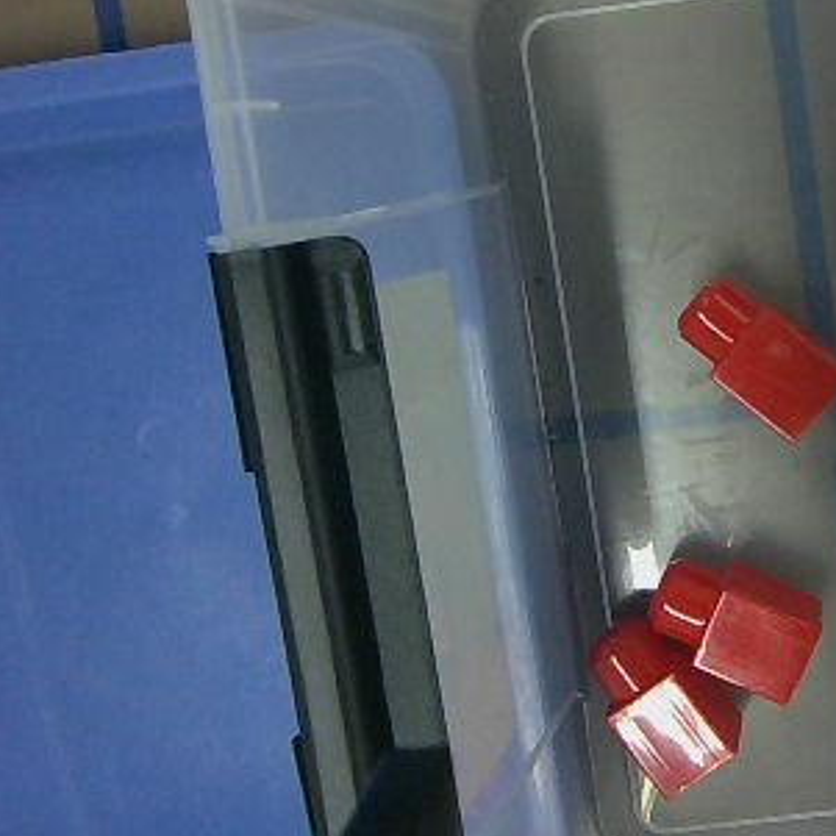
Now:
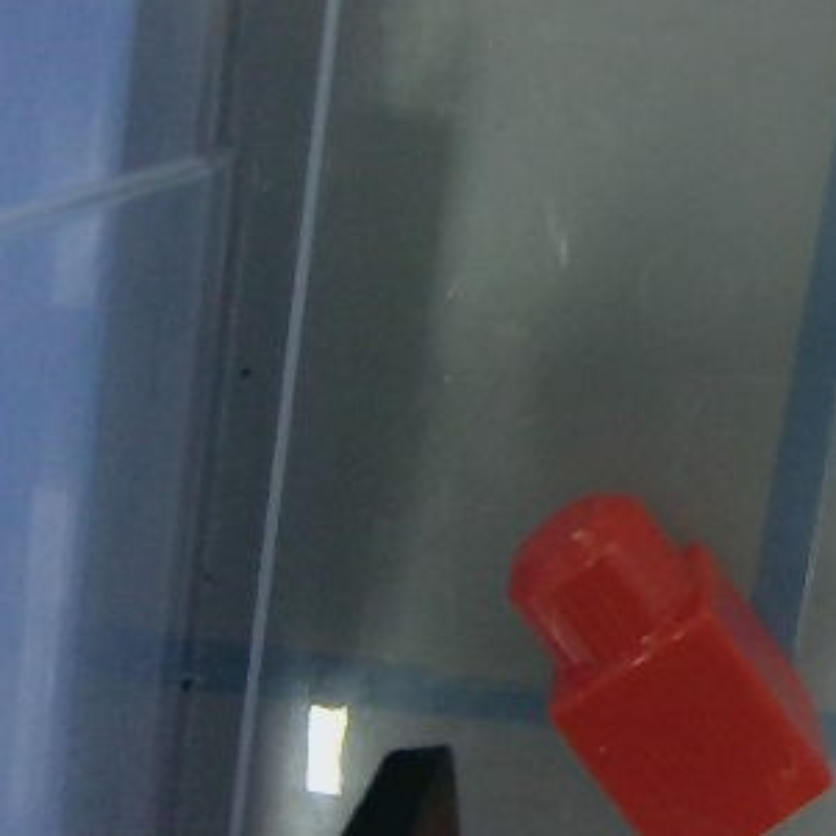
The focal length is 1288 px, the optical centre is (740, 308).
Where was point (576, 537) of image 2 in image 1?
[703, 297]
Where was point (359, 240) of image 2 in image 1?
[571, 201]
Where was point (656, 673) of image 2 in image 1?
[754, 342]
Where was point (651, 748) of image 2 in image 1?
[762, 378]
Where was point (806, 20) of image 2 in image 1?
[743, 35]
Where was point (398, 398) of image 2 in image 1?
[609, 271]
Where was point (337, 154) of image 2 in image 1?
[551, 164]
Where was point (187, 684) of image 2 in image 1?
[551, 440]
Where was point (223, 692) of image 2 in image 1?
[569, 440]
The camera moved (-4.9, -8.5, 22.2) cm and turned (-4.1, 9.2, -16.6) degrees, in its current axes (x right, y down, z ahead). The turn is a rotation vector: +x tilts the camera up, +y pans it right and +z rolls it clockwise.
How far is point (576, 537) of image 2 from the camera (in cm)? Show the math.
Same point in image 1: (703, 297)
Lens distortion: small
Corrected for the turn = (703, 297) rotated by (4.1, -9.2, 16.6) degrees = (514, 164)
Shift in y = 164 - 537 = -373 px
Pixels from centre = 164 - 308 = -144 px
Depth = (focal length * move down - pixels from centre * move ahead) / shift = (1288 * (-8.5) - (-144) * 22.2) / (-373) = (-10948 - (-3196.8)) / (-373) = -7751.2 / (-373) = 20.8 cm
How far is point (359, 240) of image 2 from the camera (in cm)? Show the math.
Same point in image 1: (571, 201)
Lens distortion: small
Corrected for the turn = (571, 201) rotated by (4.1, -9.2, 16.6) degrees = (408, 27)
Shift in y = 27 - 240 = -213 px
Pixels from centre = 27 - 308 = -281 px
Depth = (focal length * move down - pixels from centre * move ahead) / shift = (1288 * (-8.5) - (-281) * 22.2) / (-213) = (-10948 - (-6238.2)) / (-213) = -4709.8 / (-213) = 22.1 cm
